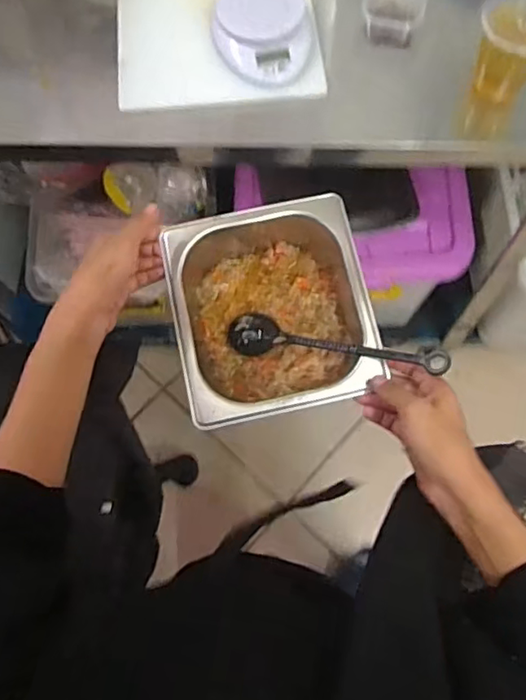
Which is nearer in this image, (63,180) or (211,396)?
(211,396)

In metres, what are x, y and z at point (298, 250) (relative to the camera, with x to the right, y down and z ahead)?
(0.034, -0.096, 0.562)

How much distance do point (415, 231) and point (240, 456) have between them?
2.170 feet

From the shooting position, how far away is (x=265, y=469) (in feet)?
4.552

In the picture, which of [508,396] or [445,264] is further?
[508,396]

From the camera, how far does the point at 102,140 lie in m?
1.082

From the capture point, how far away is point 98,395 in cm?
113.4

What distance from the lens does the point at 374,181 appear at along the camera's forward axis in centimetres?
99.0

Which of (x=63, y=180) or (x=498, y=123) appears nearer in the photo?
(x=498, y=123)

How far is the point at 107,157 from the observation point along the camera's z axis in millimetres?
1101

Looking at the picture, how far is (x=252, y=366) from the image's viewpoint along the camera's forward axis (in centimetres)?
54.3

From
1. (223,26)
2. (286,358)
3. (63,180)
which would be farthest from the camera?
(63,180)

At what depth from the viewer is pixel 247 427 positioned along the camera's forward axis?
1389 millimetres

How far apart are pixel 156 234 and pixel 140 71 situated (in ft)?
1.023

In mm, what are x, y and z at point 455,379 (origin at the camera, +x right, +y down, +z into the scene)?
(460, 67, 1418)

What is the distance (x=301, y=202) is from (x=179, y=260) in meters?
0.118

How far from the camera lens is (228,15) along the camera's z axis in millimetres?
701

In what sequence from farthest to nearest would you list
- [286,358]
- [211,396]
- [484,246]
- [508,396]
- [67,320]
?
[508,396] > [484,246] > [286,358] > [211,396] > [67,320]

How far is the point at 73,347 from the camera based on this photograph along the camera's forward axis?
436 mm

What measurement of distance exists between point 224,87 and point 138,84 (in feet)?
0.342

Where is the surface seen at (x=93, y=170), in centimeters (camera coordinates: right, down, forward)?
(-31.9, -34.1, 111.0)

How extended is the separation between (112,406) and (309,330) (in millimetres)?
702

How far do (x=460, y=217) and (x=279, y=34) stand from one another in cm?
47.3
